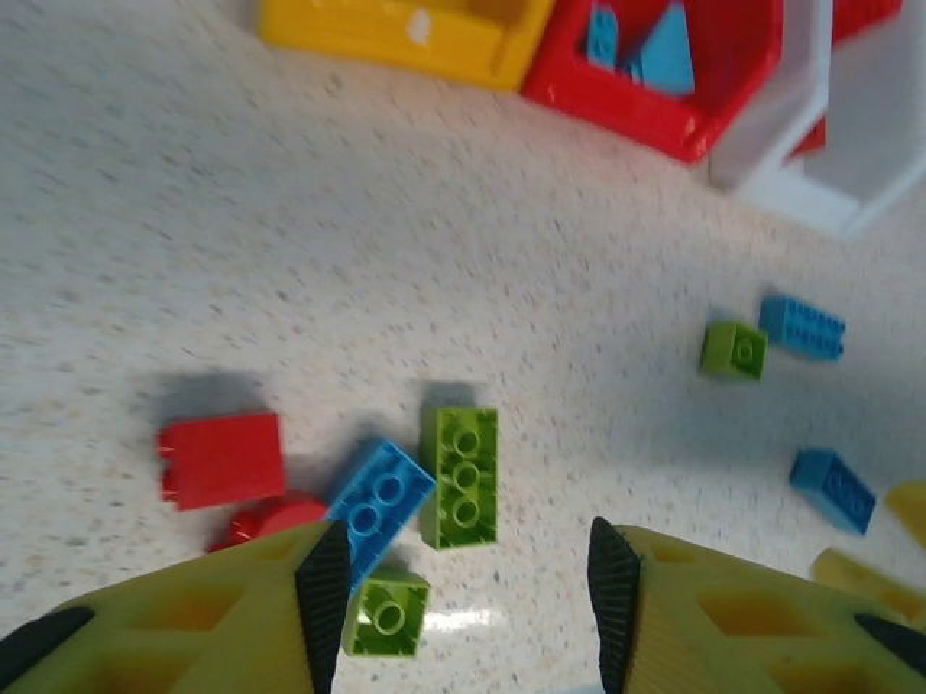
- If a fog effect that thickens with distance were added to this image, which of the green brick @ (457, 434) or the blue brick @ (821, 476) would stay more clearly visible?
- The green brick
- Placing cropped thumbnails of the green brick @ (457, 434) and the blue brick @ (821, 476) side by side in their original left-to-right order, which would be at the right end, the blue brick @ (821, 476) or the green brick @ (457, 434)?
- The blue brick
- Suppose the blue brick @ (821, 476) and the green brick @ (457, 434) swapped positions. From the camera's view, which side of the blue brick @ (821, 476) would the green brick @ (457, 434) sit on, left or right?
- Right
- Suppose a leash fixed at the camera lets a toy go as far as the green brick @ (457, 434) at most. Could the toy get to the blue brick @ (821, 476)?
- No
